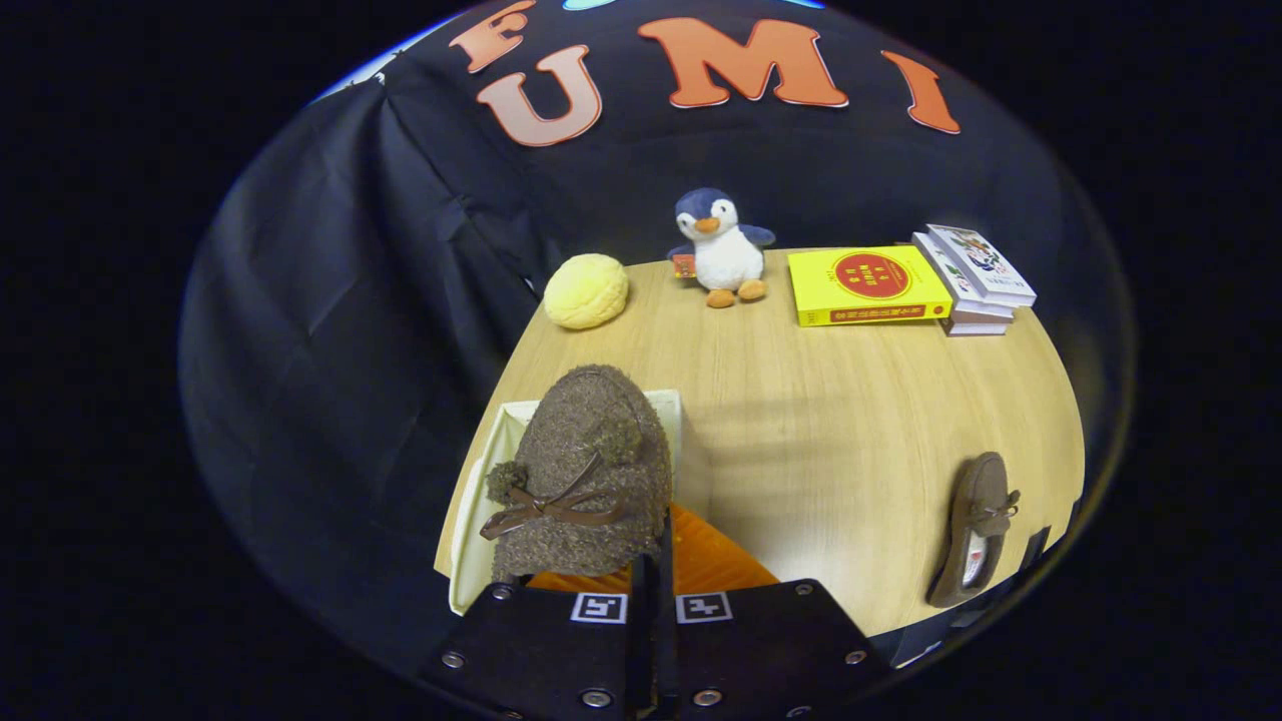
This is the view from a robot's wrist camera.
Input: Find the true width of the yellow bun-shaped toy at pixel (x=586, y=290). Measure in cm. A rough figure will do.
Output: around 15 centimeters
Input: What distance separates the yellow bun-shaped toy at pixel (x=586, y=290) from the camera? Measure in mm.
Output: around 544 millimeters
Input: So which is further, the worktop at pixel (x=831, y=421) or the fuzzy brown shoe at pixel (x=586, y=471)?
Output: the worktop
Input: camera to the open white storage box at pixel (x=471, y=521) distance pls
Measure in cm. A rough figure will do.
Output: around 24 centimeters
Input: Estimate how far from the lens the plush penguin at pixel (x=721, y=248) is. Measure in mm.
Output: around 499 millimeters
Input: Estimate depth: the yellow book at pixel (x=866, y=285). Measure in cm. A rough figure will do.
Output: around 43 centimeters
